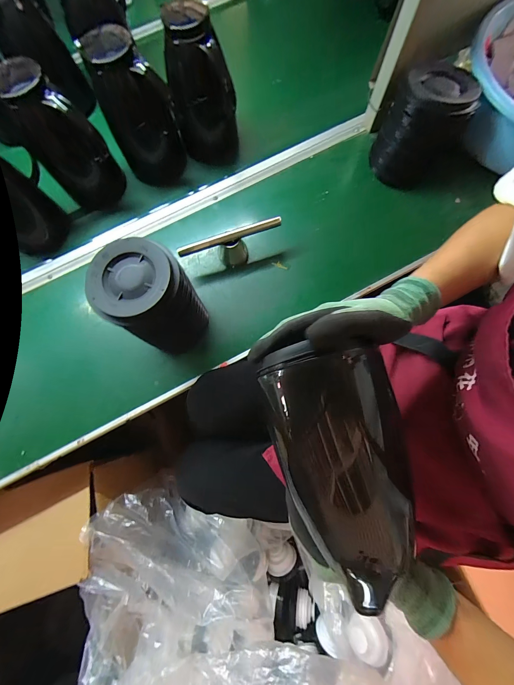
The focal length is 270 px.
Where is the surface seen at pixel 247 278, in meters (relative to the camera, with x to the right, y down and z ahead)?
(-0.019, -0.131, 0.556)

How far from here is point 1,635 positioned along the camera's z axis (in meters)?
0.559

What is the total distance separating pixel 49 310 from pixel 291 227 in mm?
533

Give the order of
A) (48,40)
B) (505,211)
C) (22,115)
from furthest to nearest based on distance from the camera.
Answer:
(48,40) > (22,115) > (505,211)

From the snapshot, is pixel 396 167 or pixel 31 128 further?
pixel 396 167

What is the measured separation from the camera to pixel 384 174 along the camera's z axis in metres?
0.602

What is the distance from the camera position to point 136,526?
518 mm

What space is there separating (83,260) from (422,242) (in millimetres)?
705

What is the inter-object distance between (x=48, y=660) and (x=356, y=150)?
129.6cm

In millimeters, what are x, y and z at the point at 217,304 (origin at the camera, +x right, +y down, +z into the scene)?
(-82, -78, 556)

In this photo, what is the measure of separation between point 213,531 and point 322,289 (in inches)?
22.08

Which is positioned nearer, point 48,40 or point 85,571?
point 85,571

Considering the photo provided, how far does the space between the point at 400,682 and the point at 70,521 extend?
594mm

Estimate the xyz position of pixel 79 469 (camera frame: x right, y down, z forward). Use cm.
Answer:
(-37.0, 26.6, 56.8)

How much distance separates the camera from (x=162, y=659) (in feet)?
1.393

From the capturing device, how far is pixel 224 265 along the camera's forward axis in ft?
1.863

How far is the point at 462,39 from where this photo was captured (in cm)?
57.8

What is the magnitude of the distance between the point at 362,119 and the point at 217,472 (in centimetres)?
80.3

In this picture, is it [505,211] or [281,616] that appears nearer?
[505,211]

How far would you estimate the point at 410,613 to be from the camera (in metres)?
0.241

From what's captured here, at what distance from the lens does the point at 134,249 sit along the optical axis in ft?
1.174

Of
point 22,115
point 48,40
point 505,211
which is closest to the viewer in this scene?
point 505,211

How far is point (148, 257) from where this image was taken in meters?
0.358
